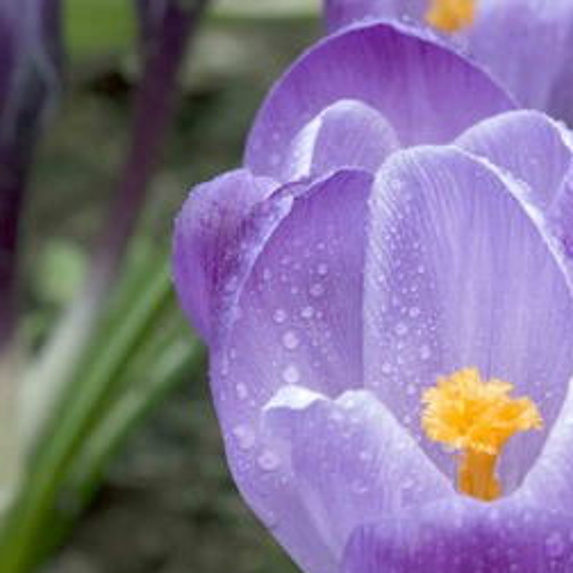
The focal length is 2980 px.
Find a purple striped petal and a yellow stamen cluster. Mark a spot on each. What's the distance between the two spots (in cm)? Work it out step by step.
Purple striped petal: pixel (294, 344), depth ≈ 23.6 cm
Yellow stamen cluster: pixel (476, 426), depth ≈ 22.6 cm
Gap across the image ≈ 1.6 cm
Depth gap = 23.6 - 22.6 = 1.0 cm
Straight-line distance = √(gap across the image² + depth gap²) = √(1.6² + 1.0²) = 1.9 cm
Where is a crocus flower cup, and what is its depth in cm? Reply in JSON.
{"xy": [421, 335], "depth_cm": 23.8}
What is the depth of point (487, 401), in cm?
22.8
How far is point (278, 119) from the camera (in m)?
0.268
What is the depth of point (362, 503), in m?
0.221
